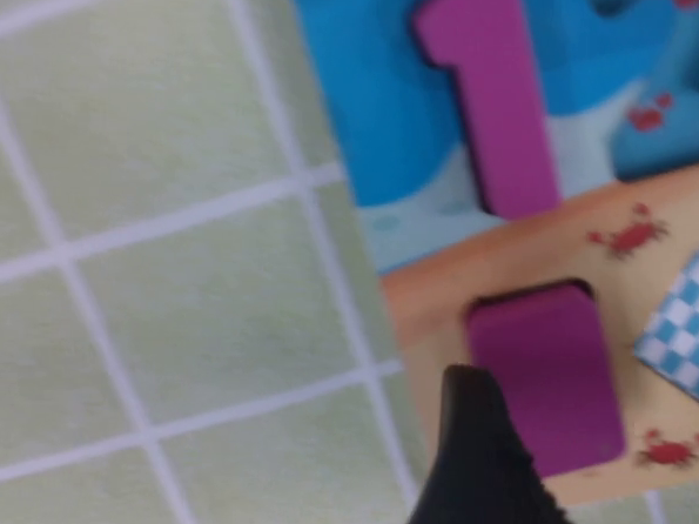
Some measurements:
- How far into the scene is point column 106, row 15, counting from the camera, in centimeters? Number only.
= 12.7
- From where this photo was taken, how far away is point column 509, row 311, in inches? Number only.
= 4.9
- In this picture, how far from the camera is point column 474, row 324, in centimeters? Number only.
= 12.7
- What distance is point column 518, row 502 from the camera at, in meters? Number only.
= 0.070
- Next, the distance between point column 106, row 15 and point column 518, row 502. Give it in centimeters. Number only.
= 10.5
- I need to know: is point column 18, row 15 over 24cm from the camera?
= nope
